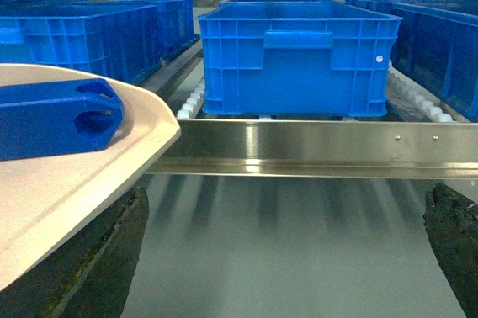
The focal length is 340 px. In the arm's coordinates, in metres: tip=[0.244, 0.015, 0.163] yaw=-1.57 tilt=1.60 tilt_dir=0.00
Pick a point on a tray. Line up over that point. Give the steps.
Tray: pixel (53, 183)
Spot straight below the gripper: below the image
Gap right in the image ≈ -0.152 m
Gap up in the image ≈ 0.109 m
Image right, in the arm's axes = (cos(yaw), sin(yaw)) = (cos(-1.57), sin(-1.57)) = (0.001, -1.000)
Image up, in the arm's axes = (-sin(yaw), cos(yaw)) = (1.000, 0.001)
Move = gap right × image right + gap up × image up = -0.152 × (0.001, -1.000) + 0.109 × (1.000, 0.001) = (0.109, 0.152) m
Goal = tip + move = (0.244, 0.015) + (0.109, 0.152) = (0.353, 0.167) m
Length of the move = √(0.109² + 0.152²) = 0.187 m
Lined up already (within 0.02 m)? 0.187 ≥ 0.02, so no
